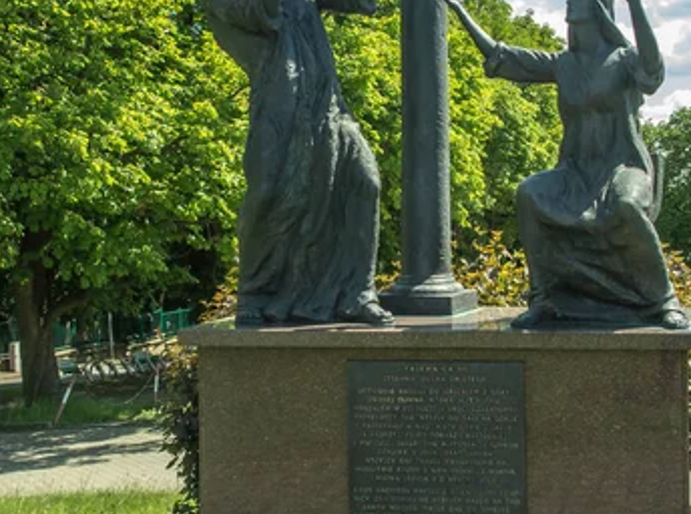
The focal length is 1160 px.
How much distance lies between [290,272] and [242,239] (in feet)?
1.06

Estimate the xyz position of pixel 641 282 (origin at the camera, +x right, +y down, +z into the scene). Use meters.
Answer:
(1.43, 0.12, 5.69)

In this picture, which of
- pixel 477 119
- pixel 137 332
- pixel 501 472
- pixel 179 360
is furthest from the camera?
pixel 137 332

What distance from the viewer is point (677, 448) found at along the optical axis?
213 inches

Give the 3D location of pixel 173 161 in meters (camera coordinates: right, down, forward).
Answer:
(-2.55, -1.42, 17.07)

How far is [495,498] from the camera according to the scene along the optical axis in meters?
5.58

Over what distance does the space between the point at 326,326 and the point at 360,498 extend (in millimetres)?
853

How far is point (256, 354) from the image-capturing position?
5760 mm

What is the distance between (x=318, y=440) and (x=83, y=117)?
35.4ft

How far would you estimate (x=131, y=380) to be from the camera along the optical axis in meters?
25.0

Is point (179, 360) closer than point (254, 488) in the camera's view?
No

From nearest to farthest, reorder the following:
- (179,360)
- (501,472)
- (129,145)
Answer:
(501,472) < (179,360) < (129,145)

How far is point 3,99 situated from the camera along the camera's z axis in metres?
16.1

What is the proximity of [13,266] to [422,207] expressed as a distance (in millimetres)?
11389

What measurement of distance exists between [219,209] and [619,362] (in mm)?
12340

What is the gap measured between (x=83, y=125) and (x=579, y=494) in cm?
1140

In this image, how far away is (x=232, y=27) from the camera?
20.2 ft

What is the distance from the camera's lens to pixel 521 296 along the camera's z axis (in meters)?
9.72

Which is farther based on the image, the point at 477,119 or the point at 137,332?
the point at 137,332

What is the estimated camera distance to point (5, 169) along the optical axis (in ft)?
49.2

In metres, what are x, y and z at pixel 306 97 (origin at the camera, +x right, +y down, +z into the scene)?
(-0.21, -0.84, 6.09)

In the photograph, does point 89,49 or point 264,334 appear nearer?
point 264,334

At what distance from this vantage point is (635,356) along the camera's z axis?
5.40m
